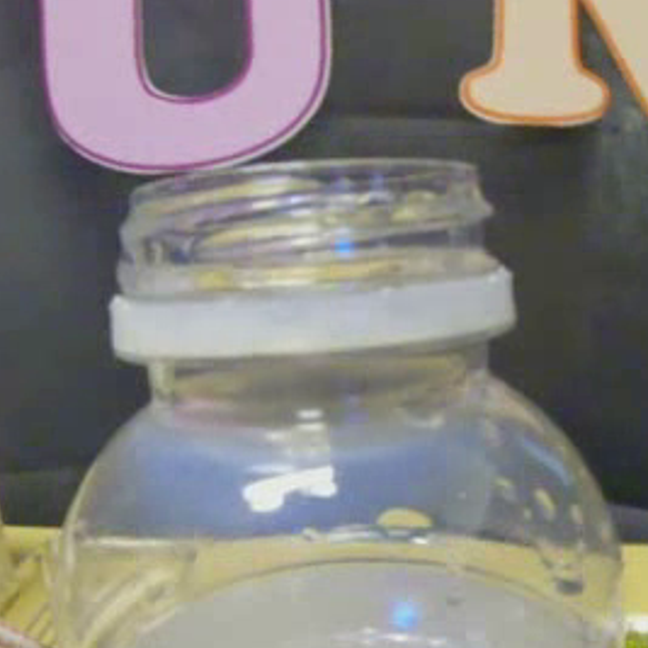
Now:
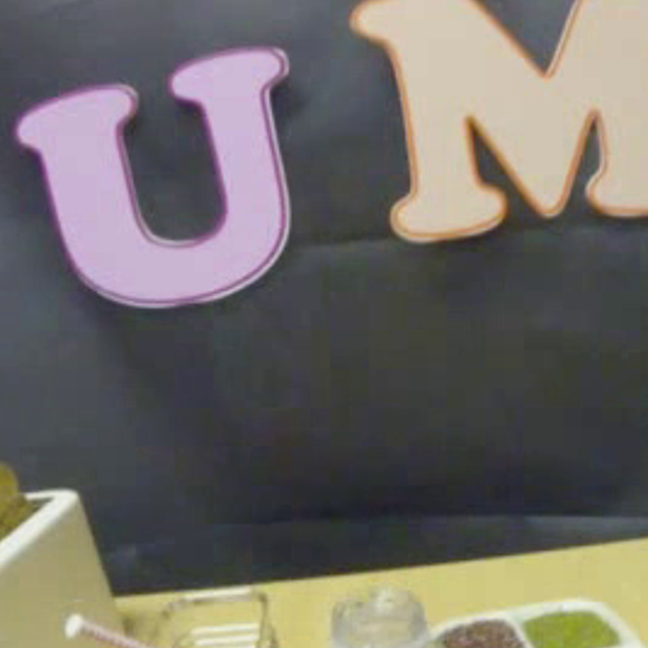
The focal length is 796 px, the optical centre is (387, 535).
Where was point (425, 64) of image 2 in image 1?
out of view
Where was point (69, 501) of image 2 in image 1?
out of view
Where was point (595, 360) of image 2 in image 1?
out of view
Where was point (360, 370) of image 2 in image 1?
hidden
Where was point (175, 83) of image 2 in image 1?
out of view
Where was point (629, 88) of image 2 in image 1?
out of view
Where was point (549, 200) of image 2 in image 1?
out of view
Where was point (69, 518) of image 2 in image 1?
out of view
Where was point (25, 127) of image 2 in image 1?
out of view
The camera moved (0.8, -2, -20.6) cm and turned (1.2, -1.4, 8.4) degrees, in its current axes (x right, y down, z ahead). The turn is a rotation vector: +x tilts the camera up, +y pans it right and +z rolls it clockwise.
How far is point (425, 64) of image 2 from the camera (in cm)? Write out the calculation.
In image 1: out of view, so can't triangulate
Depth by eye ~ 65.5 cm
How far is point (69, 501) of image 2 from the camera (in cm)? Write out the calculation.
In image 1: out of view, so can't triangulate
Depth by eye ~ 59.7 cm
